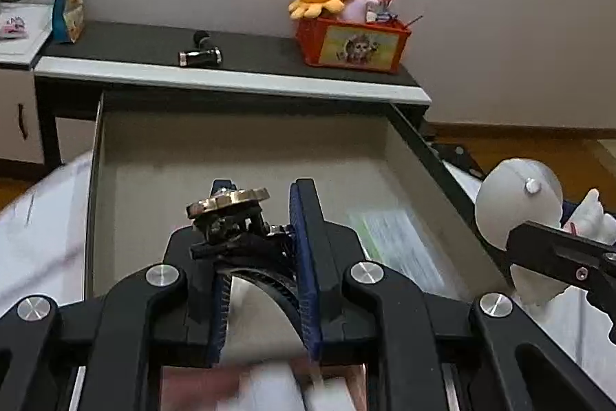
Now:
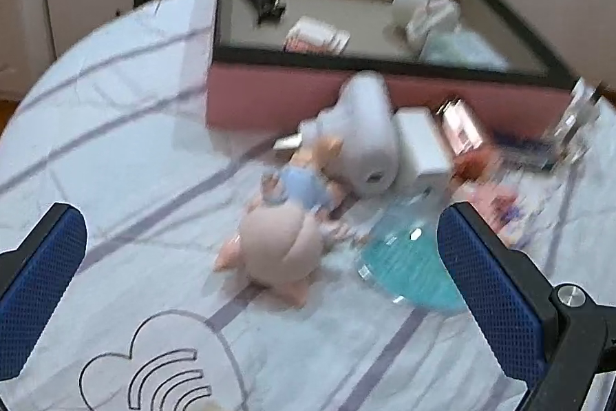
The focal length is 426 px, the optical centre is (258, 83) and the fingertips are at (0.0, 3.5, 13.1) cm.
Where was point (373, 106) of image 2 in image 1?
[280, 407]
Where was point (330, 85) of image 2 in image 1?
[229, 378]
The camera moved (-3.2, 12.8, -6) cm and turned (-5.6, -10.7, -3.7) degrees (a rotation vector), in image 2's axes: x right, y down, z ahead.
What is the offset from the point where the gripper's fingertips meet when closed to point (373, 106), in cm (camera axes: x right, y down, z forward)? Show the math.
Match in image 1: (280, 407)
Lens distortion: too large to triangulate
Depth ≈ 22.7 cm
Right of the camera ≈ 6.3 cm
Down from the camera ≈ 1.2 cm
Offset = (right, down, depth) - fingertips = (6.3, 1.2, 22.7) - (0.0, 3.5, 13.1) = (6.3, -2.3, 9.6) cm
Between the fingers? no
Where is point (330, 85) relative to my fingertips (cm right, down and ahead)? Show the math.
Match in image 1: (229, 378)
Lens distortion: too large to triangulate
Depth ≈ 25.0 cm
Right of the camera = (x - centre x) × depth / focal length = (330 - 258) × 25.0 / 426 = 4.2 cm
Down from the camera = (y - centre y) × depth / focal length = (85 - 83) × 25.0 / 426 = 0.1 cm
Offset = (right, down, depth) - fingertips = (4.2, 0.1, 25.0) - (0.0, 3.5, 13.1) = (4.2, -3.4, 11.9) cm
Between the fingers? no
